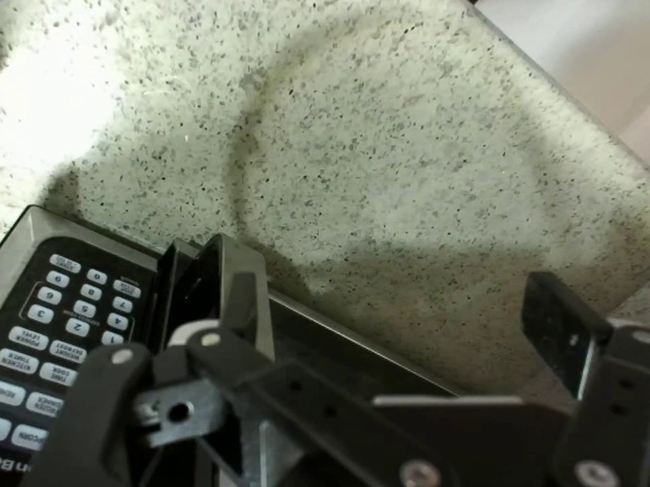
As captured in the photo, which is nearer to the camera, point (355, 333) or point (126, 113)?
point (126, 113)

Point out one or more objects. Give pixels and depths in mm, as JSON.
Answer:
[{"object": "button keypad", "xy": [68, 325], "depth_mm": 243}]

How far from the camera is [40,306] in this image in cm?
24.2

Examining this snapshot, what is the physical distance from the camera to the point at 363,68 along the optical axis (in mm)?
323

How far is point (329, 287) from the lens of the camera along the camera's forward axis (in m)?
0.408

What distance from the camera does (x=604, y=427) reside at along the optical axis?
0.083 m

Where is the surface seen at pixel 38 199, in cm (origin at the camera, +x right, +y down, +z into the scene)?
(-19.4, -3.0, 32.7)

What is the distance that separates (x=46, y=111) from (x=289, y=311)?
0.715 ft

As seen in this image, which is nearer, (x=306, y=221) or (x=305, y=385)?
(x=305, y=385)

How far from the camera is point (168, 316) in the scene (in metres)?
0.273

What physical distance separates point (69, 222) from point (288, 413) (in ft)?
0.922

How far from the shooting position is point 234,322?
124 mm

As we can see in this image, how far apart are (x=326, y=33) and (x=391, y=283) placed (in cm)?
20.2

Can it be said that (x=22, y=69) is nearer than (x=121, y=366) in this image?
No

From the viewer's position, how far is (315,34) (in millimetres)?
312

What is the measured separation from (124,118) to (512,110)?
26.2 cm

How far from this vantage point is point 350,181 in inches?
14.19

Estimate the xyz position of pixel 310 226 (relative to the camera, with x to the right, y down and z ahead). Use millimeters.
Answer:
(-11, -13, 375)
